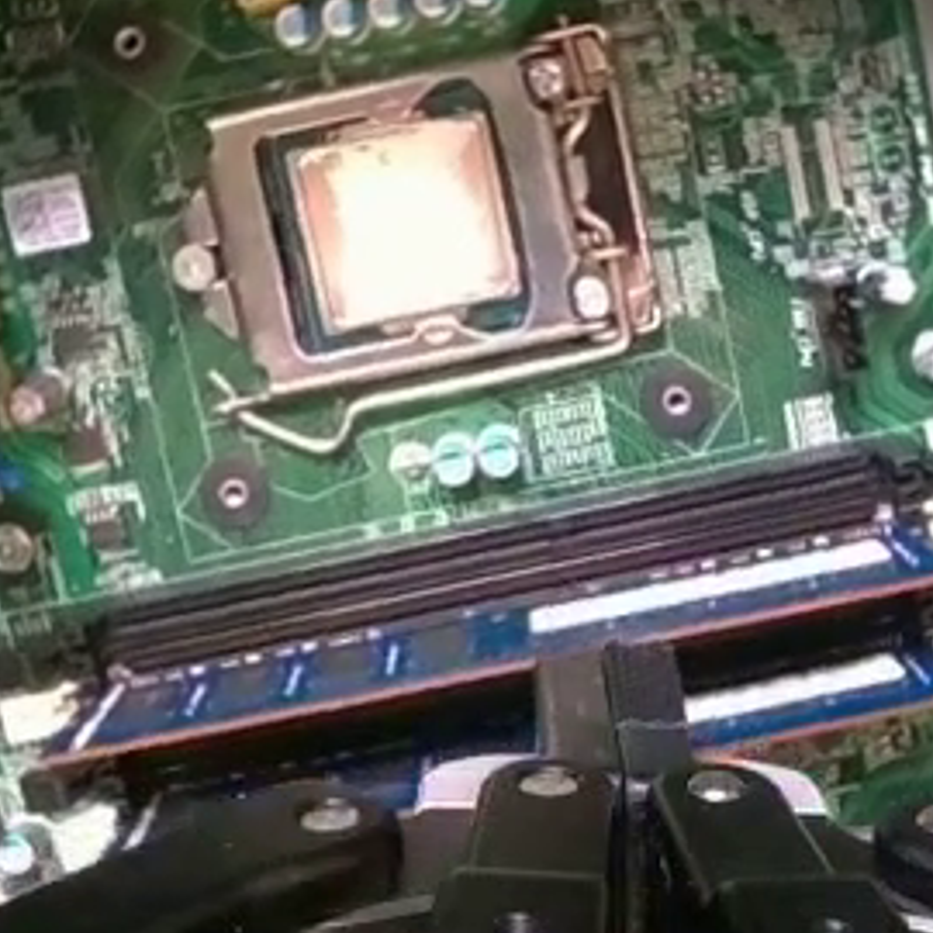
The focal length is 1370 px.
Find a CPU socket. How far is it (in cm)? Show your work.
Location: (412, 240)
Opposite edges: (202, 302), (638, 192)
Apparent size = sqrt((638 - 202)^2 + (302 - 192)^2) = 450 px
Actual size ≈ 7.3 cm
Depth = focal length * actual size / apparent size = 1370 * 7.3 / 450 = 22.2 cm
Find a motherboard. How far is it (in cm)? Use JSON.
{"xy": [253, 209], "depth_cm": 21.9}
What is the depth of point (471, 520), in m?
0.229
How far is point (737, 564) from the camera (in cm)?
21.4
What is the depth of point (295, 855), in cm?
10.8
